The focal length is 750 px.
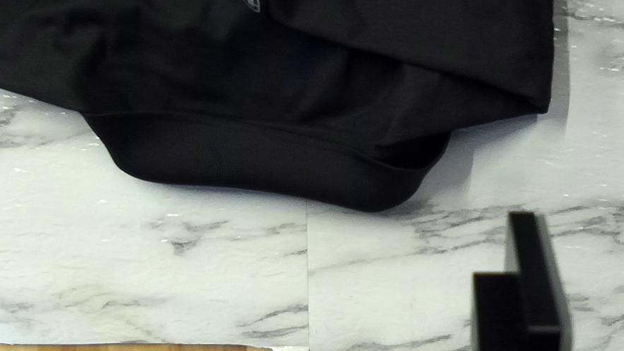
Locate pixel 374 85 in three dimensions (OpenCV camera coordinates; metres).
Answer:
(0.036, -0.051, 0.429)

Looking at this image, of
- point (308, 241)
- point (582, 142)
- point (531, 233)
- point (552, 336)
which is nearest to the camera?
point (552, 336)

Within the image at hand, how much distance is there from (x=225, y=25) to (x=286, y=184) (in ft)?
0.305

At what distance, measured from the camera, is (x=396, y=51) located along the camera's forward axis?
40.5 cm

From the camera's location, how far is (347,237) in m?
0.465

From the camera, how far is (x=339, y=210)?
46.2cm

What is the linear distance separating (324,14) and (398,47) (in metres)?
0.042

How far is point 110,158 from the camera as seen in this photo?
474 mm

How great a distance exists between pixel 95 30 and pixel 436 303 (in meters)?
0.250

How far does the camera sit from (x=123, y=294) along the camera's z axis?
0.495 meters

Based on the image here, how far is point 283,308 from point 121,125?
0.478 ft

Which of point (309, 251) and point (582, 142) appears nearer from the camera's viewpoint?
point (582, 142)

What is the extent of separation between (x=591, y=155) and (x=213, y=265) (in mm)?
242

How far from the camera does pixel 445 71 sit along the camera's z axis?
0.403 meters

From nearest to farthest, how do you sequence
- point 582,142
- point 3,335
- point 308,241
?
1. point 582,142
2. point 308,241
3. point 3,335

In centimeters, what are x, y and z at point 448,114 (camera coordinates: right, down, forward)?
(7.4, -3.3, 40.3)

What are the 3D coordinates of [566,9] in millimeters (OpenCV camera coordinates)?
(145, -95, 415)

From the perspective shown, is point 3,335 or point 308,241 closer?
point 308,241

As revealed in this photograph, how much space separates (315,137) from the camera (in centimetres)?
43.0

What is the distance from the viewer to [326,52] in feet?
1.408

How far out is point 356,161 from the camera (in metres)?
0.423

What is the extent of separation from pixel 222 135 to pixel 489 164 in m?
0.155

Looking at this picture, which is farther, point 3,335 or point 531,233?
point 3,335
